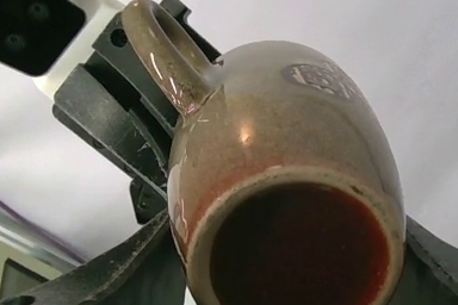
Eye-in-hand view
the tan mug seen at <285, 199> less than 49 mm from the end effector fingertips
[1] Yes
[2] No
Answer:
2
